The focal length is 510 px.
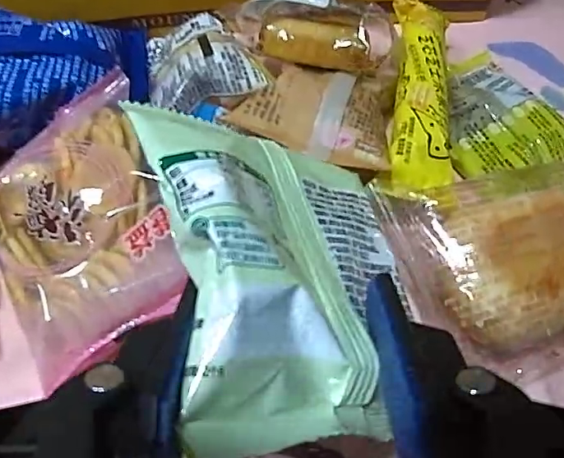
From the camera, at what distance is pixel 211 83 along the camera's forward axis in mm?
209

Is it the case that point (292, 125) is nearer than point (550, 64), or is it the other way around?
point (292, 125)

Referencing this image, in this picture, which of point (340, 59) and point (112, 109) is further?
point (340, 59)

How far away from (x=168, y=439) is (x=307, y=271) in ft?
0.168

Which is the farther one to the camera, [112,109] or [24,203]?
[112,109]

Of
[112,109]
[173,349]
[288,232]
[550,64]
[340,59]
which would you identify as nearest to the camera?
[173,349]

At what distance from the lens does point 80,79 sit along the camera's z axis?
0.605 feet

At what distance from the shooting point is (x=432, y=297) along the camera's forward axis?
0.152 meters

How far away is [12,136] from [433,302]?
16.8 cm

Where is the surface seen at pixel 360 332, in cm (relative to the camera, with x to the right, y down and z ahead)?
(1.7, 2.3, 10.8)

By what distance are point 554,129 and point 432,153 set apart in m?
0.082

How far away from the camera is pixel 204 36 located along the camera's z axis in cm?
21.4

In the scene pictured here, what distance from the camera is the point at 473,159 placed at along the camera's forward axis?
212 mm

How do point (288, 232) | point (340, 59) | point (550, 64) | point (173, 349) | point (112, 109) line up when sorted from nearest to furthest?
1. point (173, 349)
2. point (288, 232)
3. point (112, 109)
4. point (340, 59)
5. point (550, 64)

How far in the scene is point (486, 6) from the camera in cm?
29.6

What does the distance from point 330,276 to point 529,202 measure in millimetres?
86

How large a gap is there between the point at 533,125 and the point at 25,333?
0.229m

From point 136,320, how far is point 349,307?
0.215 ft

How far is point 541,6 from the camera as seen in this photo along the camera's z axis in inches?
13.28

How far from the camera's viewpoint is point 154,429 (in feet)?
0.238

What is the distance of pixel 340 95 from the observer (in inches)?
7.65

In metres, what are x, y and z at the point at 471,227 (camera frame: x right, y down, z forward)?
(0.061, 0.001, 0.155)

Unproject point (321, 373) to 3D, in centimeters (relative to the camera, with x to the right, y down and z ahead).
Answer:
(0.8, 3.0, 10.0)
